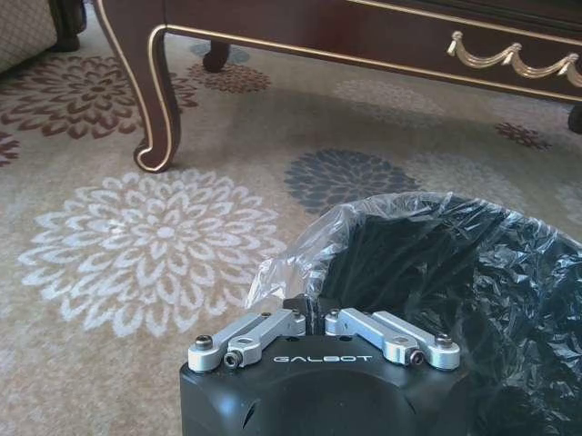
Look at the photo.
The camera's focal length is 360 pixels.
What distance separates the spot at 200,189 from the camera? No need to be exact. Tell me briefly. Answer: Depth: 79 cm.
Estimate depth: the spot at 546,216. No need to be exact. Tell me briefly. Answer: Maybe 94 cm.
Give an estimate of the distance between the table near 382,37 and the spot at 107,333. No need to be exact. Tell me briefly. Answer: The distance is about 65 cm.
